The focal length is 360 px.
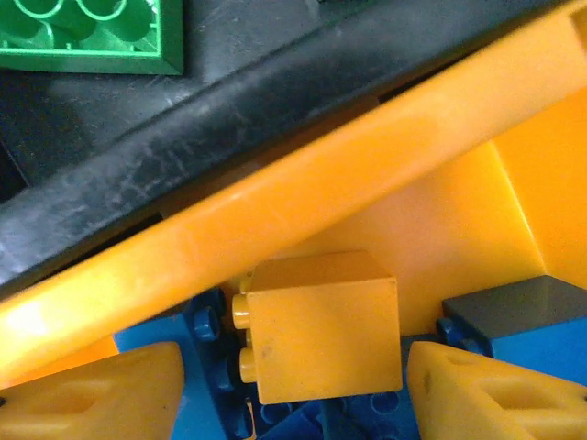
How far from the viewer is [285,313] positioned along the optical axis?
0.085m

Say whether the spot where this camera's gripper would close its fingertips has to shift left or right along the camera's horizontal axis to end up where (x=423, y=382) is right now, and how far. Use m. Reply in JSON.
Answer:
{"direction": "right", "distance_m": 0.030}

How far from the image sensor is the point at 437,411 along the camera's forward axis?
0.077 meters

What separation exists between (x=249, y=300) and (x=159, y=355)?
24 millimetres

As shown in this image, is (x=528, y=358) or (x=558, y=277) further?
(x=558, y=277)

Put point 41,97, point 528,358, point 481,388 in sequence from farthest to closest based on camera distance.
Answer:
point 41,97
point 528,358
point 481,388

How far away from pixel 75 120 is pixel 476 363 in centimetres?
13.1

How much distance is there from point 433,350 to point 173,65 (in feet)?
0.333

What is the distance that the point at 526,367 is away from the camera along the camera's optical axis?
0.297 ft

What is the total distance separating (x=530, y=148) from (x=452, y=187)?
0.023m

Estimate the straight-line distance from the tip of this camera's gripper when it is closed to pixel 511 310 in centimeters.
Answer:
6.3

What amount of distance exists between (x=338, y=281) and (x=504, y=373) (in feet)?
0.126

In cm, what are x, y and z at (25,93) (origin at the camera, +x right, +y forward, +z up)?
(-8.5, 11.4, 4.2)

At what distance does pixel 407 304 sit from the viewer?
0.118 meters

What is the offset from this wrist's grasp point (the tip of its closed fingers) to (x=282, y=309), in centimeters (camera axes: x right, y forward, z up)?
(-0.3, -0.8, 1.5)

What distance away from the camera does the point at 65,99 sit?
0.372 ft

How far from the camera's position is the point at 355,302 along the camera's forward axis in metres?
0.085

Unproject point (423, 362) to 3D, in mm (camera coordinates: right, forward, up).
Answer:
(30, 83, -32)

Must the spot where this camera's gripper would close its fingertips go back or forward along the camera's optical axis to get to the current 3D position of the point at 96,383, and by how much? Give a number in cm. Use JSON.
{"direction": "back", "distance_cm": 2.3}

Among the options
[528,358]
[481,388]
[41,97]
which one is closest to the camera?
[481,388]

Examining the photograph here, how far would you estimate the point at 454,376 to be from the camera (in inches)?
2.78

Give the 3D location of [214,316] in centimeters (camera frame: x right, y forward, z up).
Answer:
(-2.1, 9.6, -2.5)

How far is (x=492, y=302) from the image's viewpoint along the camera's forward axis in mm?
108

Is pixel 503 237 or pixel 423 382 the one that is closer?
pixel 423 382

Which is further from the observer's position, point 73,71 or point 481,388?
point 73,71

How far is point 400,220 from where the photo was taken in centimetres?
11.4
